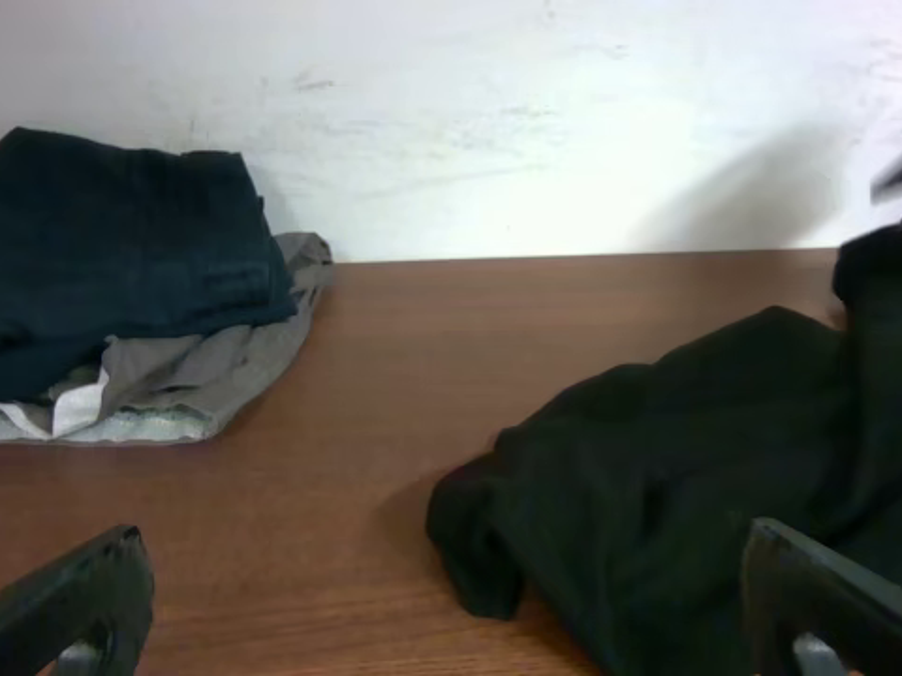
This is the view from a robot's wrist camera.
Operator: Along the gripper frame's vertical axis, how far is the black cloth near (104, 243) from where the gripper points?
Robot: down 6.1 centimeters
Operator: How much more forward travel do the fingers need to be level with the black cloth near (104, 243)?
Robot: roughly 36.3 centimeters
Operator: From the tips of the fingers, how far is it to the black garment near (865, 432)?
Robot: roughly 34.4 centimeters
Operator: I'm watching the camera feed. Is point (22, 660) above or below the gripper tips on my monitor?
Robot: below
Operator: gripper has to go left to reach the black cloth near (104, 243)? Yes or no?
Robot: yes
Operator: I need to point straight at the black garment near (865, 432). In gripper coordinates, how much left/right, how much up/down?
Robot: right 23.6 centimeters and down 12.7 centimeters
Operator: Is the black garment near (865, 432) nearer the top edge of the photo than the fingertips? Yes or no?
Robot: yes
